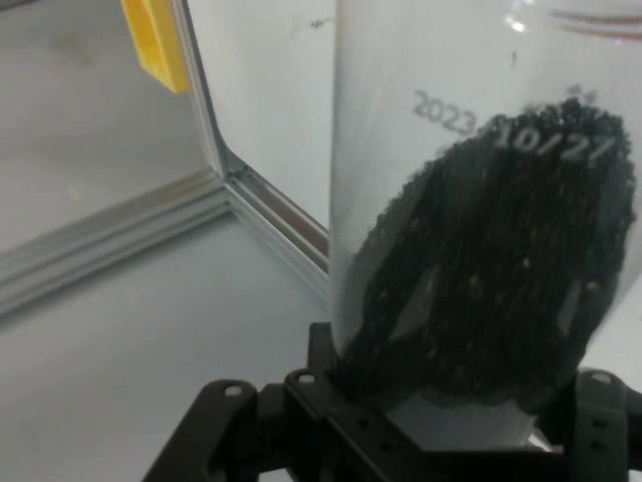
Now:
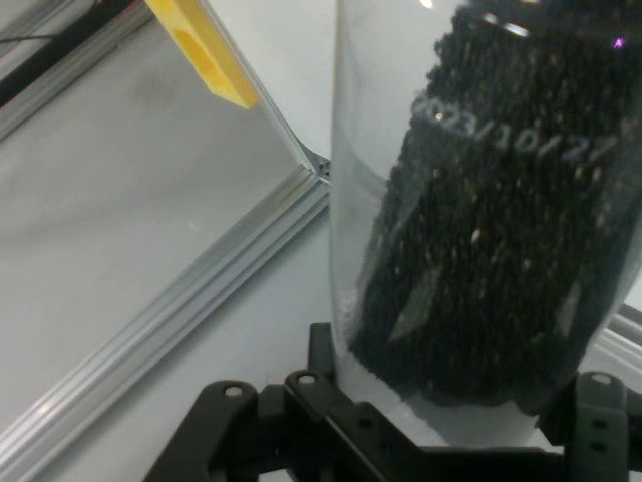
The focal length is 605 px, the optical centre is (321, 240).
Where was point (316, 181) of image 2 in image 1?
[219, 186]
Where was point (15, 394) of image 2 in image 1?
out of view
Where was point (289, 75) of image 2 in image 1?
[236, 69]
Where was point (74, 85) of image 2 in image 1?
out of view
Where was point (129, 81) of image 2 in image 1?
[50, 31]
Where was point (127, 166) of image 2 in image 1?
[21, 111]
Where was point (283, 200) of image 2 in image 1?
[181, 193]
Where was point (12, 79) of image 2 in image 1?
out of view
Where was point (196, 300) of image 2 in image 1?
[57, 264]
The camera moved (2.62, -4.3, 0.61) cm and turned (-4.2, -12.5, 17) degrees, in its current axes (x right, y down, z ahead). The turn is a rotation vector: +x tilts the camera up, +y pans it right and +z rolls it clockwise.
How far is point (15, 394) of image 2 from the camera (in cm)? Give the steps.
Same point in image 1: out of view, so can't triangulate
Depth: about 93.4 cm
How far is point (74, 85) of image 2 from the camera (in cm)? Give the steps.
Same point in image 1: out of view, so can't triangulate
Depth: about 154.6 cm
